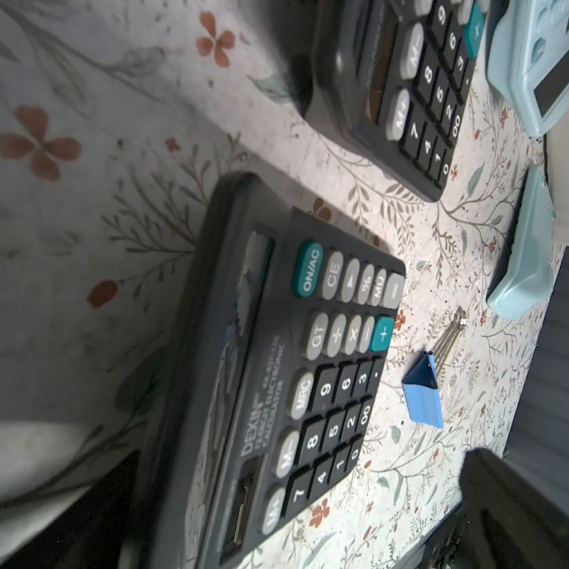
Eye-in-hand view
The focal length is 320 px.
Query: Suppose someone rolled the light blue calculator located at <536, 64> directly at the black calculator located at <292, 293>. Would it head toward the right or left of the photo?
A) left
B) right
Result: A
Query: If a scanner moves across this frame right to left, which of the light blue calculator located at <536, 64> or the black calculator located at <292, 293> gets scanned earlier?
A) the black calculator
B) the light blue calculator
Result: B
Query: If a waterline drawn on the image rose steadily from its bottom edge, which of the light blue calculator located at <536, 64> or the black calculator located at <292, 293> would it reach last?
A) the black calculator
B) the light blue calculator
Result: B
